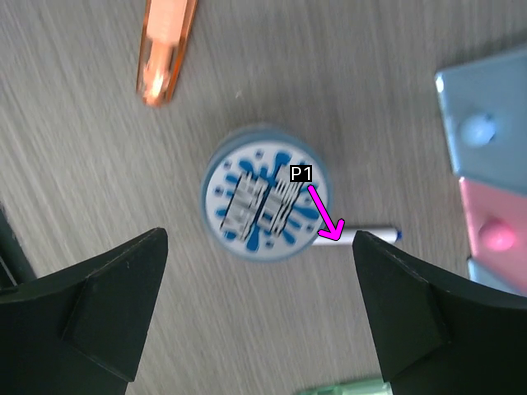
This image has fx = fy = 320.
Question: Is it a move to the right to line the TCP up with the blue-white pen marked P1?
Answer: Yes

